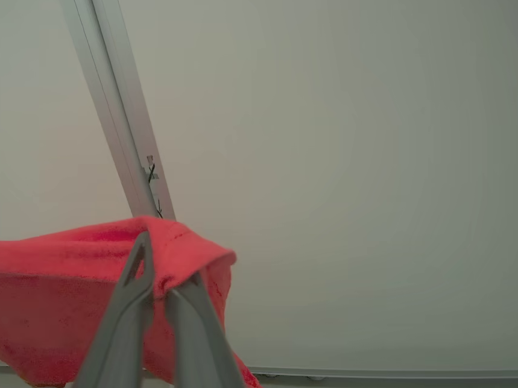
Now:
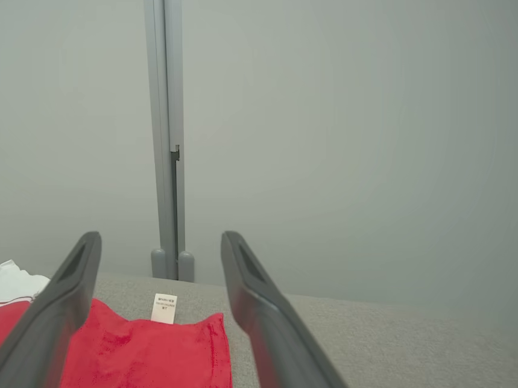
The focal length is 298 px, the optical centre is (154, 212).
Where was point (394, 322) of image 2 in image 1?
out of view
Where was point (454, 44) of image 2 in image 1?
out of view
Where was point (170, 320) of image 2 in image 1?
out of view
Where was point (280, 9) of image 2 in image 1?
out of view
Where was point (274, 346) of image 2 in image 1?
on the gripper
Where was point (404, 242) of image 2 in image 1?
out of view
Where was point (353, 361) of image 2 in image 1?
out of view
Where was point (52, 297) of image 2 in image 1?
on the gripper
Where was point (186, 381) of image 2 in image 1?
out of view
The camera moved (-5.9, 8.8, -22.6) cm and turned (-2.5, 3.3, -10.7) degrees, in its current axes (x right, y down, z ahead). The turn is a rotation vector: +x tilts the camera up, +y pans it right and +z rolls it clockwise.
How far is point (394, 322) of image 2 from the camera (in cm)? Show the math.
Same point in image 1: out of view, so can't triangulate
Depth by eye ≈ 33.1 cm
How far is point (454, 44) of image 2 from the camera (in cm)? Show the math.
Same point in image 1: out of view, so can't triangulate
Depth by eye ≈ 43.8 cm
